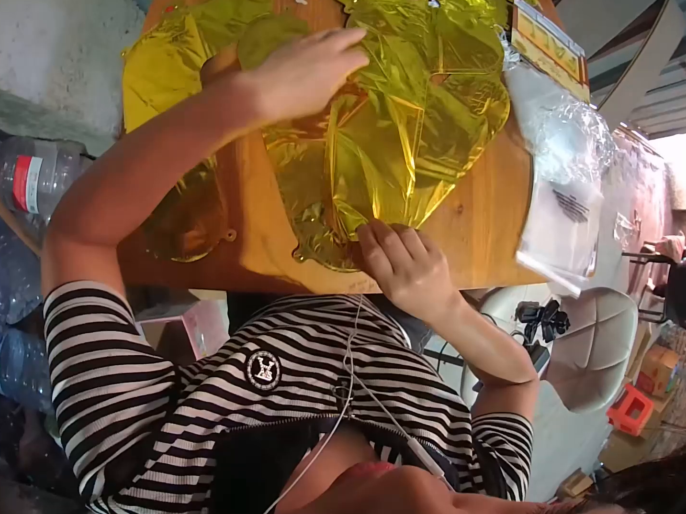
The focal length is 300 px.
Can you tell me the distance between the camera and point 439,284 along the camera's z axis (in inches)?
11.54

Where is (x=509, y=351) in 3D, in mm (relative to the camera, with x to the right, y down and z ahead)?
(221, 127, 329)

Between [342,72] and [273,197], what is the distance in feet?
0.551

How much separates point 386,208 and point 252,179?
0.543ft

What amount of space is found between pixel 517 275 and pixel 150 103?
59.3 cm

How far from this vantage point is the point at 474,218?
0.379 m

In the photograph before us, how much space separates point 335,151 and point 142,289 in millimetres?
1171

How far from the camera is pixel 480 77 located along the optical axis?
13.49 inches

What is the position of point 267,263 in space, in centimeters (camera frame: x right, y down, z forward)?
(-9.1, 0.8, 34.9)

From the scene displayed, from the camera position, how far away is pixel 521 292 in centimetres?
72.0

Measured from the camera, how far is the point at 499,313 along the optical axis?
74.1 centimetres

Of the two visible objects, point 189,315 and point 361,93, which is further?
point 189,315

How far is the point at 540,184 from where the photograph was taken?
1.232 feet

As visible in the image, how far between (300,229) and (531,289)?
73.1 centimetres

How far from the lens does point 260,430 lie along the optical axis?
0.600 ft

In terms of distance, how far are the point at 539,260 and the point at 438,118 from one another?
0.267 metres

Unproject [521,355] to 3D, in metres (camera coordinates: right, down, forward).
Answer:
(0.248, 0.137, 0.334)

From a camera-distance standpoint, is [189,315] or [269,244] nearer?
[269,244]

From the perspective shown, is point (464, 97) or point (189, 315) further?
point (189, 315)

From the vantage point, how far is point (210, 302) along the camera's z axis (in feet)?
3.259

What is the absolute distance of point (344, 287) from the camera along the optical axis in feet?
1.194
